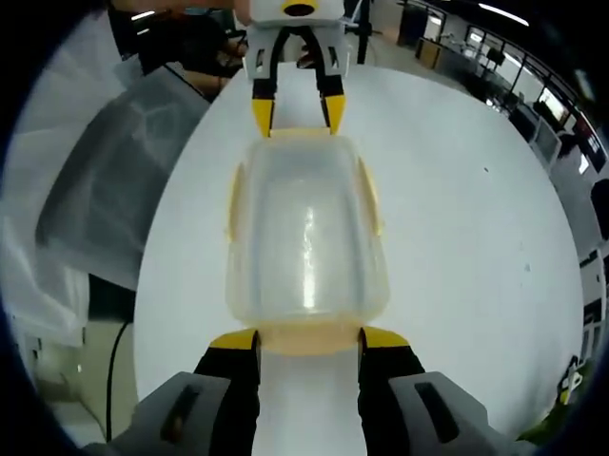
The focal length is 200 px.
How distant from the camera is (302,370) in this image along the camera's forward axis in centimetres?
15.8

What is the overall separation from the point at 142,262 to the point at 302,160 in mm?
266

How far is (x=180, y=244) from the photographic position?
214 millimetres

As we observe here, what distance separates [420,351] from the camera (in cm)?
15.9

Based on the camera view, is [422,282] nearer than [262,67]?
No

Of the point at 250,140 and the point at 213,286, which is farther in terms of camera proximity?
the point at 250,140

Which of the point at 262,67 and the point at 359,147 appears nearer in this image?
the point at 262,67

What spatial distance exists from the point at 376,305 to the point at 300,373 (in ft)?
0.330

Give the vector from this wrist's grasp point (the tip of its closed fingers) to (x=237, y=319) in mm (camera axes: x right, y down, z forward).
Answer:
(-81, 30, 52)

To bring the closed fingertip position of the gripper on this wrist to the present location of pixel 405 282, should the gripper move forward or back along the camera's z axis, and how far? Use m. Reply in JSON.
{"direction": "forward", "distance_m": 0.065}

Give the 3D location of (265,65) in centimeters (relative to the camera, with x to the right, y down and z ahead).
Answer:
(-4.2, -16.5, 14.1)

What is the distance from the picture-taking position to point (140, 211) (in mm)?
234

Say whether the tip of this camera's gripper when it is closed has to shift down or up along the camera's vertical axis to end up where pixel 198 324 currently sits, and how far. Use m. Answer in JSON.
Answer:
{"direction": "down", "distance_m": 0.040}

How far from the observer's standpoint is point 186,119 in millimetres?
324

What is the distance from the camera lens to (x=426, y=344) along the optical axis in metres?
0.162

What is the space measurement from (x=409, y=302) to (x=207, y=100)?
0.593 metres

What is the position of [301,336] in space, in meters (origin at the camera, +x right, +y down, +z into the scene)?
(-0.004, 0.063, 0.112)

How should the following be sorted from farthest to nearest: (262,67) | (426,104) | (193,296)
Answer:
(426,104) > (193,296) > (262,67)

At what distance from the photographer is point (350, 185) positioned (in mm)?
242

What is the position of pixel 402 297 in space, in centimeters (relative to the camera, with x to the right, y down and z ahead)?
(9.8, 6.6, 18.6)

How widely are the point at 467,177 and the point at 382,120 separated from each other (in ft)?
0.622

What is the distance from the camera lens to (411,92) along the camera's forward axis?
39.8cm

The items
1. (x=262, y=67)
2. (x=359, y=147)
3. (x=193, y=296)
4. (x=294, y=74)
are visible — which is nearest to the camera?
(x=262, y=67)

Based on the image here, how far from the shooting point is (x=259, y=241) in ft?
0.733

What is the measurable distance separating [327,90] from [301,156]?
0.116 meters

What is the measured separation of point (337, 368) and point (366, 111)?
1.353 ft

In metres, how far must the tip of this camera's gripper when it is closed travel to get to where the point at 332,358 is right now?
0.073
